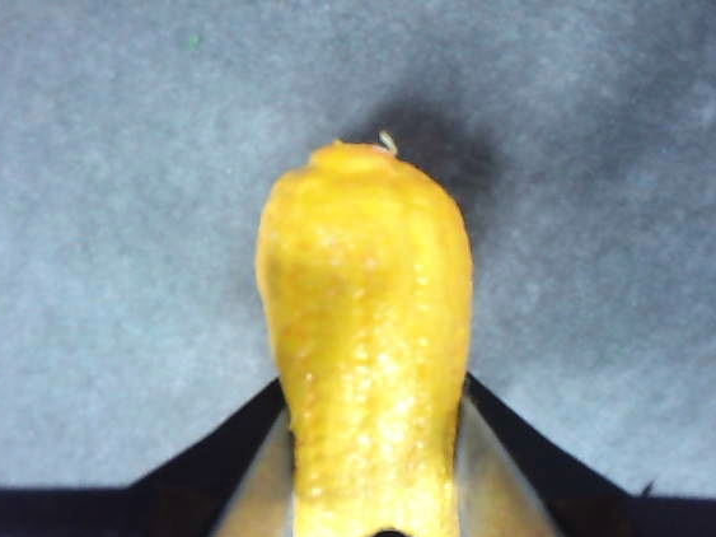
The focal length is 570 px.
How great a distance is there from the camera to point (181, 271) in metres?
0.149

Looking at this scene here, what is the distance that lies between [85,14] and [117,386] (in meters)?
0.095

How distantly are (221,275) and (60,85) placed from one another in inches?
2.28

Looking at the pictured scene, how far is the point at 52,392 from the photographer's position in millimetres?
166

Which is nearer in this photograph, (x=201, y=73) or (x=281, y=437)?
(x=281, y=437)

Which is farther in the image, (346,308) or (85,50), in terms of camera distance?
(85,50)

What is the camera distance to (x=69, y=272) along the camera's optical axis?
0.154m

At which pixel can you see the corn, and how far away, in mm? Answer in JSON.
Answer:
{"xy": [365, 351], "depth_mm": 101}

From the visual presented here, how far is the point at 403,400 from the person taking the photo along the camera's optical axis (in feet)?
0.340

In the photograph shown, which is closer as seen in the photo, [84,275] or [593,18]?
[593,18]

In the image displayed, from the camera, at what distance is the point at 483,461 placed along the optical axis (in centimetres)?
10.2

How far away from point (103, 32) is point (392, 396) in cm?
10.5

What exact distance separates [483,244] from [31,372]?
12.9cm

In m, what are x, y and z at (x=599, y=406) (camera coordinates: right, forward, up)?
(0.061, 0.144, -0.035)

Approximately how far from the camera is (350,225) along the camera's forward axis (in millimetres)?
99

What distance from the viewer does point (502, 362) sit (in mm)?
144

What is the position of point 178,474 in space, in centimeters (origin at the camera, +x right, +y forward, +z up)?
(-2.6, 8.4, -3.0)

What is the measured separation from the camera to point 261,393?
4.46 inches
